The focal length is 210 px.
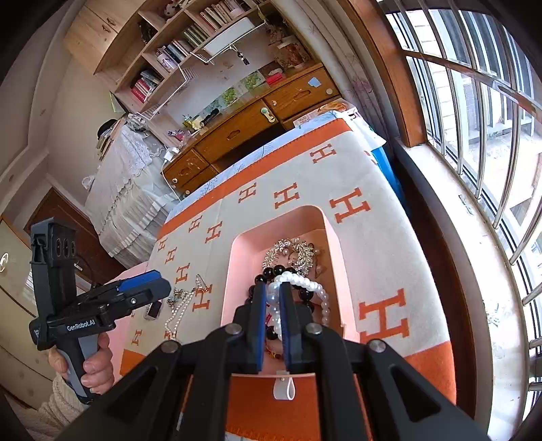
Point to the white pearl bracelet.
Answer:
(313, 287)

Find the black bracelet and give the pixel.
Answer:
(271, 271)

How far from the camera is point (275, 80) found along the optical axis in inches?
34.19

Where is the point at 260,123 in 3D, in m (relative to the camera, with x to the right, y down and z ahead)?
(-0.058, -0.556, 0.939)

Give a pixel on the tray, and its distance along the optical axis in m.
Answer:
[234, 271], 0.248 m

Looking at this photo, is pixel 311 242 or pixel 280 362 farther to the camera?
pixel 311 242

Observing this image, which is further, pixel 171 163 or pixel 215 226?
pixel 171 163

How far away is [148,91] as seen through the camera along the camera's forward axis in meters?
1.040

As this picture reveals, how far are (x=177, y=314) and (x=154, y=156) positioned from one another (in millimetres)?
1366

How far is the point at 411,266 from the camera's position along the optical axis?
0.534 feet

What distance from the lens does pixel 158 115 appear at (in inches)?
48.94

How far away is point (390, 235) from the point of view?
194 mm

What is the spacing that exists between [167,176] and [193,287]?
112.9cm

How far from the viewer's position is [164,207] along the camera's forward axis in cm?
131.8

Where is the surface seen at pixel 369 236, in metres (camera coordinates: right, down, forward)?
(0.107, 0.003, 0.209)

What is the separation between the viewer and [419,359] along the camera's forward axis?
0.367 feet

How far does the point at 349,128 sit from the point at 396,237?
27.1 cm

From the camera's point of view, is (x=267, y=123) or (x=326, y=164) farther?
(x=267, y=123)

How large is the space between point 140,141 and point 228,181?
117.7cm

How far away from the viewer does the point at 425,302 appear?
0.136 metres
